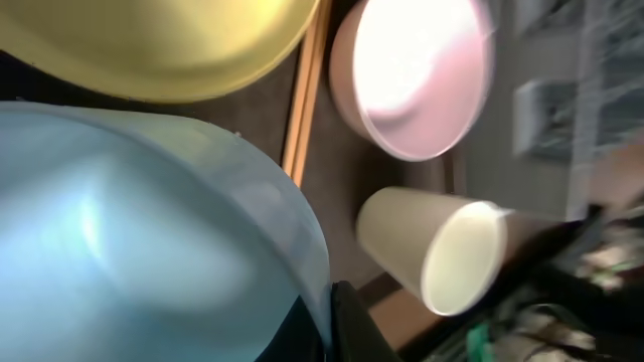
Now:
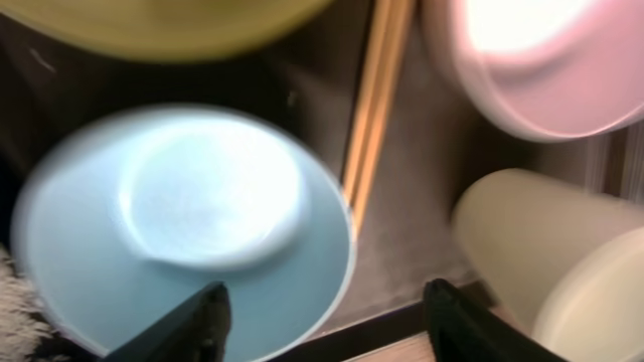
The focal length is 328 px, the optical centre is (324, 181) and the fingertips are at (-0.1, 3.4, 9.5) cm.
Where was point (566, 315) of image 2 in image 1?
[429, 270]
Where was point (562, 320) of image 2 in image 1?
[428, 274]
